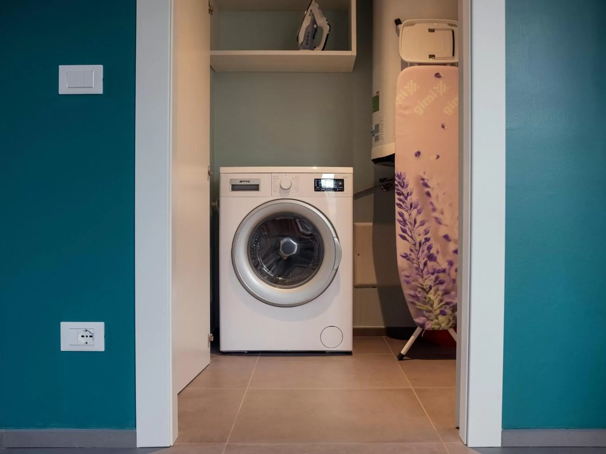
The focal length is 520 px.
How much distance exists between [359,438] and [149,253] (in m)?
0.87

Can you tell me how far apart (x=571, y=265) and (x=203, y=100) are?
1.68m

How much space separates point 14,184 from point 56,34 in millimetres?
469

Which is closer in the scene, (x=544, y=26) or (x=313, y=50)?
(x=544, y=26)

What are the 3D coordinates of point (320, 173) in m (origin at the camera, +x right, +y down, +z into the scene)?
(0.09, -0.27, 2.61)

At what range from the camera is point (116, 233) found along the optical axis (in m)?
1.57

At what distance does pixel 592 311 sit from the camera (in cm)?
158

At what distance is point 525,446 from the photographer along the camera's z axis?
1.59 metres

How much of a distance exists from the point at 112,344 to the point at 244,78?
2020mm

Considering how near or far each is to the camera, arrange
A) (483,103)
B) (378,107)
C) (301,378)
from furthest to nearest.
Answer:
(378,107) > (301,378) > (483,103)

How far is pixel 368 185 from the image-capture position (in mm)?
3137

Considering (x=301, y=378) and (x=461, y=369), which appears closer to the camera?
(x=461, y=369)

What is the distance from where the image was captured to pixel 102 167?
1.57 m

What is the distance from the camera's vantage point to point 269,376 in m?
2.31

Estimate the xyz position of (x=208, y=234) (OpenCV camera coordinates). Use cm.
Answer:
(-46, 4, 255)

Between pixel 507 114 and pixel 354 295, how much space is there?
1.76m

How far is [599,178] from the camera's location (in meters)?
1.59

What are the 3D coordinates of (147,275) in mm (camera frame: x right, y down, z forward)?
(-462, 145, 1554)

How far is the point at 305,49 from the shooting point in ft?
9.36

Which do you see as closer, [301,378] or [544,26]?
[544,26]

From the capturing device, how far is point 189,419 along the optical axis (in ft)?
5.95

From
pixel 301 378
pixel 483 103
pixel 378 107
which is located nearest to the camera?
pixel 483 103

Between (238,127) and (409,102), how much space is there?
113cm
